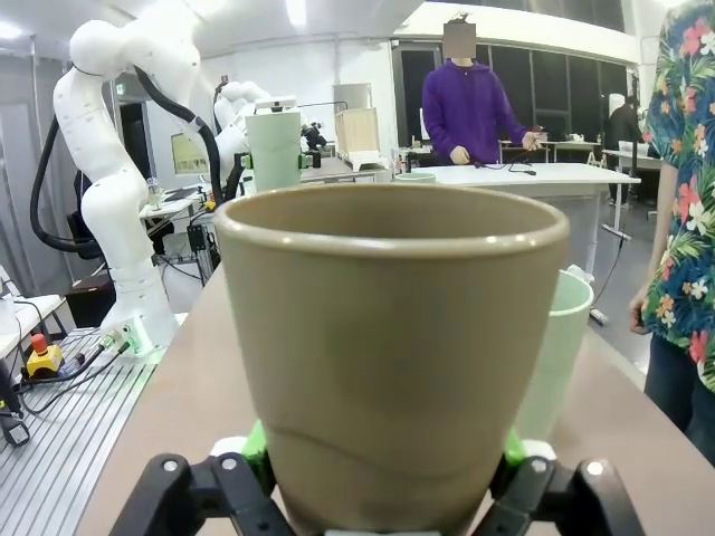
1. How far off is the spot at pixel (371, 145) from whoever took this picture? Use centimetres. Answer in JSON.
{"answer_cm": 227.4}
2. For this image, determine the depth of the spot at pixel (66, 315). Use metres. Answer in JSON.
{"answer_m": 2.236}
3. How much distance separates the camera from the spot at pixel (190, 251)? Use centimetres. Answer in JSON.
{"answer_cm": 241.2}
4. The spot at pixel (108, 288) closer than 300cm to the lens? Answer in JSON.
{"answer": true}
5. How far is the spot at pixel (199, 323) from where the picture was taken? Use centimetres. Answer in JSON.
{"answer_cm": 63.1}
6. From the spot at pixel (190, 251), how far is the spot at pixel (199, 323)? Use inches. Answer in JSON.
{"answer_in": 77.8}
